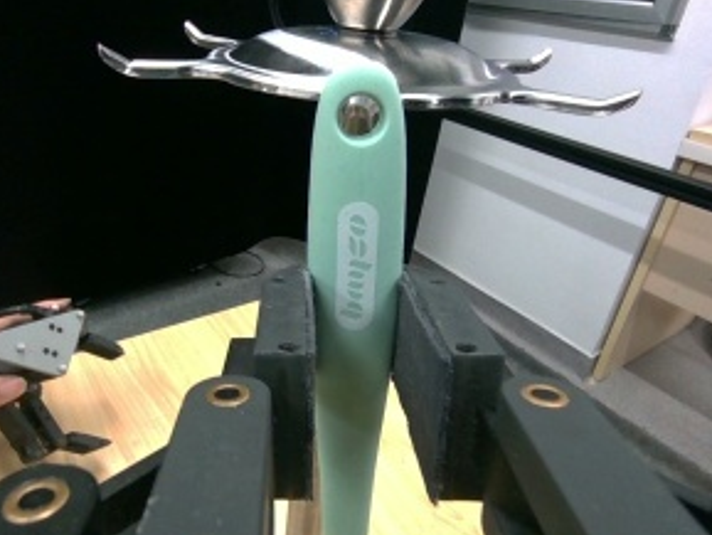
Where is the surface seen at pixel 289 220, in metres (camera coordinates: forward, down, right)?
(1.928, -0.169, -0.244)

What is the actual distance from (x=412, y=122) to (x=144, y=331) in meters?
0.997

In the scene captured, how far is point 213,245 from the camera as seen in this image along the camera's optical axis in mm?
1766

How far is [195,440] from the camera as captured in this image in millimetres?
59

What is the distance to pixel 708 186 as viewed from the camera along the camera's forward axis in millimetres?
1003

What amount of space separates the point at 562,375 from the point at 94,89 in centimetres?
150.3

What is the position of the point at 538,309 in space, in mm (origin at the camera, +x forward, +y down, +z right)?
(1701, 130, 555)

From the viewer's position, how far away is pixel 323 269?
9.7 cm

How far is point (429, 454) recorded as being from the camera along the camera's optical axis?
8.4 centimetres

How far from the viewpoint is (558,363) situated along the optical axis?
5.452 feet

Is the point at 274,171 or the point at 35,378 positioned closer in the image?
the point at 35,378

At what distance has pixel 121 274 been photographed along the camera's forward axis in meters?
1.588

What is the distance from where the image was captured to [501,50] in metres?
1.591

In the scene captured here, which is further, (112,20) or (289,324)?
(112,20)

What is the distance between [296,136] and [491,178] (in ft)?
2.100

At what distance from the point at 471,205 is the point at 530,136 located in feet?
1.855

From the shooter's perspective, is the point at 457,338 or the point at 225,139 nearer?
the point at 457,338
